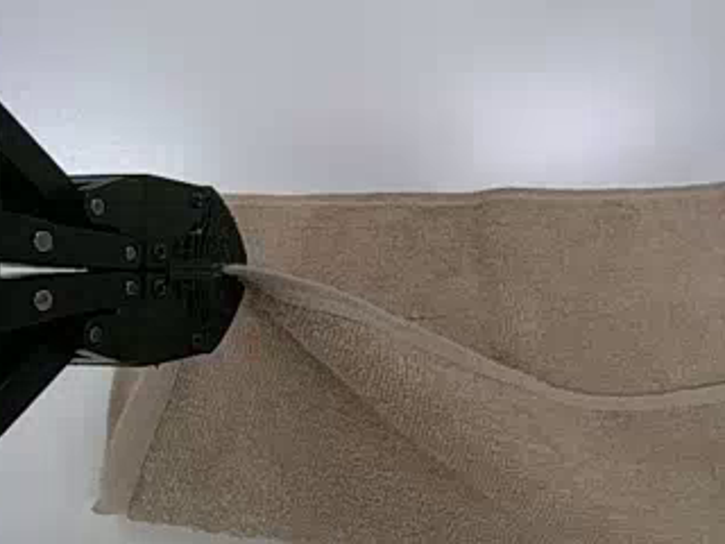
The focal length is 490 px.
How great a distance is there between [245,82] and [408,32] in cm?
15.0

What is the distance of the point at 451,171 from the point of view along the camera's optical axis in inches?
16.58

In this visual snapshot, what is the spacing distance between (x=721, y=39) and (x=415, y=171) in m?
0.296

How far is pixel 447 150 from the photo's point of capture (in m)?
0.421

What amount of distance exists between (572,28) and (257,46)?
0.921ft

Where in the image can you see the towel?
(630, 273)

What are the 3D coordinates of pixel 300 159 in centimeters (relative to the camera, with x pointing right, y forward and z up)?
(-5.3, 43.3, 9.8)

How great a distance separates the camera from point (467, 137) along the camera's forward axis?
1.378ft

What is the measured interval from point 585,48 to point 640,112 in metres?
0.074

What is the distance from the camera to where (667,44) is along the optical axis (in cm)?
40.8

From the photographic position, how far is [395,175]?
1.396 feet

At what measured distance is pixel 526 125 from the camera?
416 millimetres

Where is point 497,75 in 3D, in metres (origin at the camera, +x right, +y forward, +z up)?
(0.119, 0.420, 0.173)

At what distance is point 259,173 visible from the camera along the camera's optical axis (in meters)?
0.435

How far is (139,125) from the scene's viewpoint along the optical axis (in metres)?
0.446
